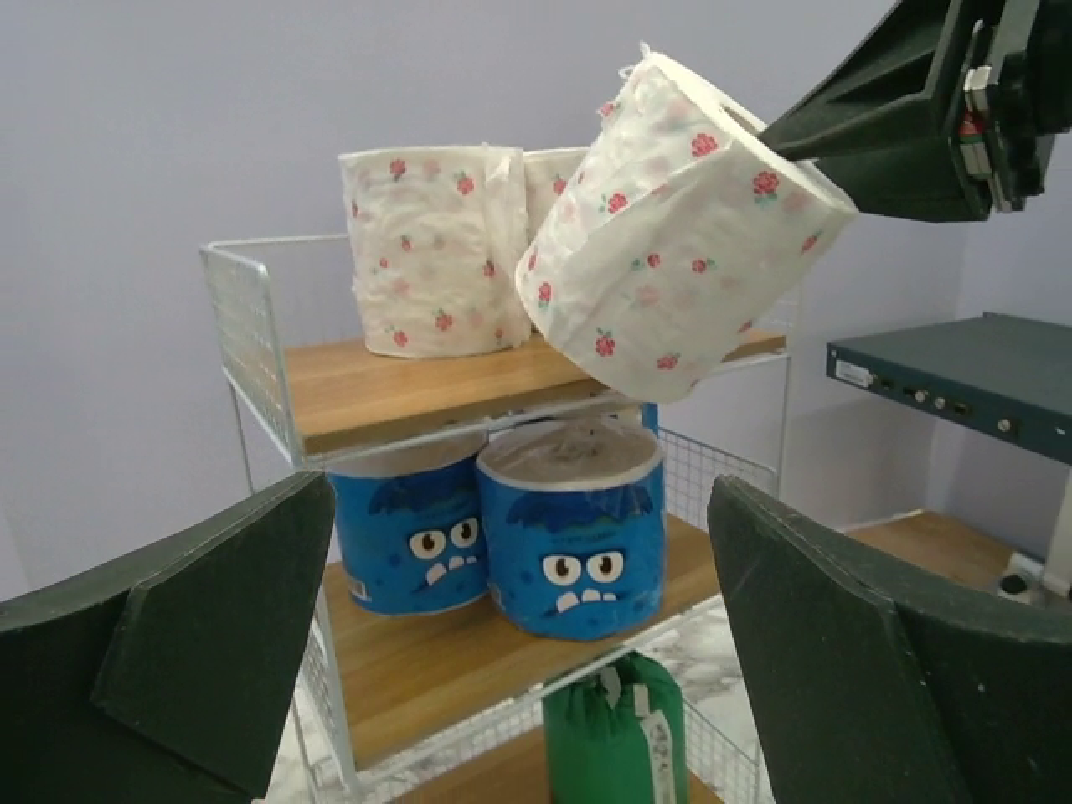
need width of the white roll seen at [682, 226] 9.9 centimetres
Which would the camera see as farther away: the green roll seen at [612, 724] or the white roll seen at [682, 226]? the green roll
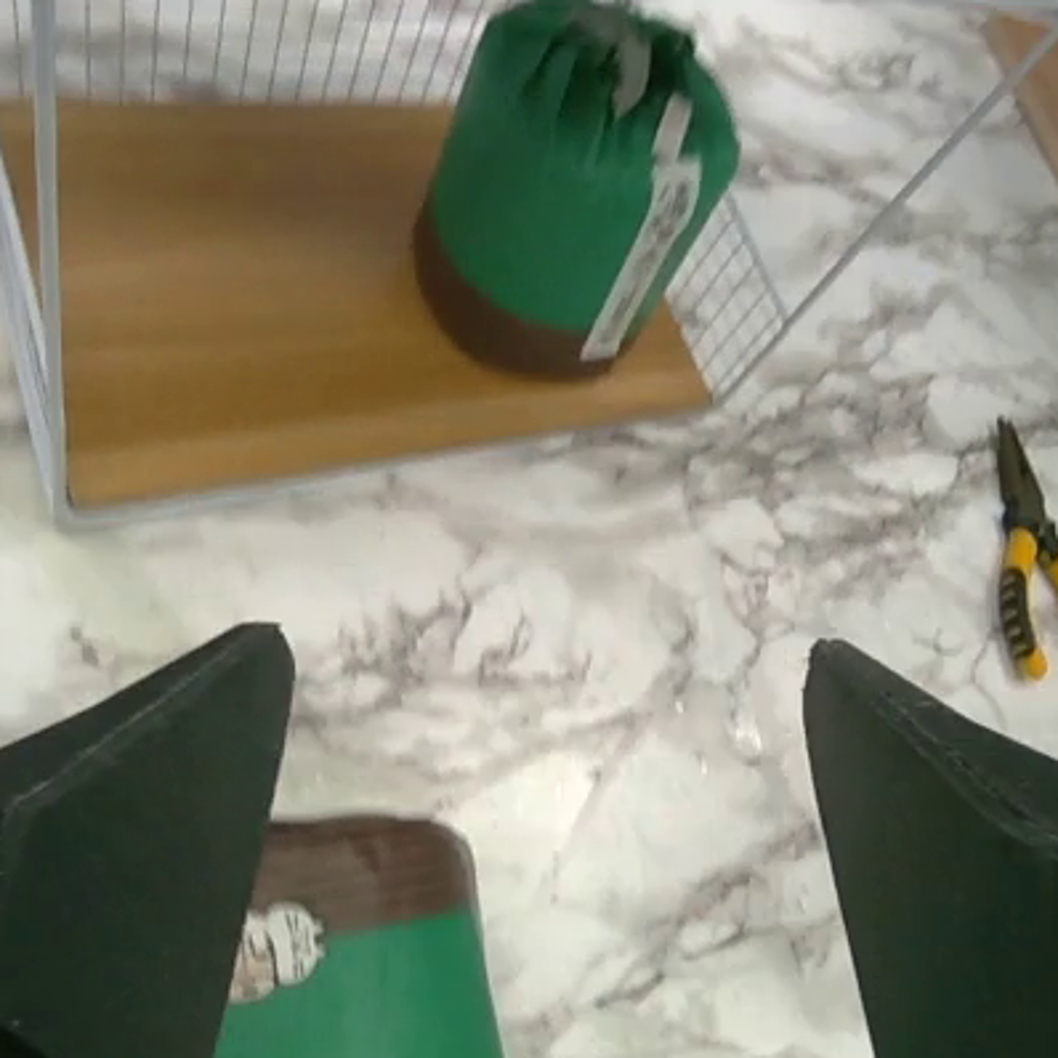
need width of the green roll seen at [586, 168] 10.8 centimetres
